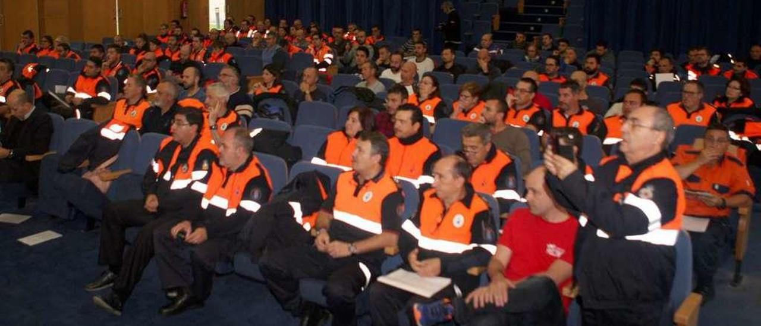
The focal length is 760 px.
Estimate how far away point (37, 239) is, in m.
5.691
